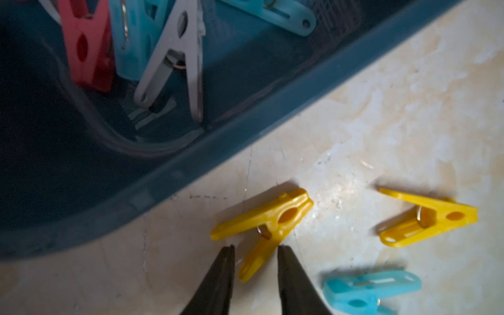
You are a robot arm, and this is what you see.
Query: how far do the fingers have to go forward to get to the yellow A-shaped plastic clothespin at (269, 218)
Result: 0.7 cm
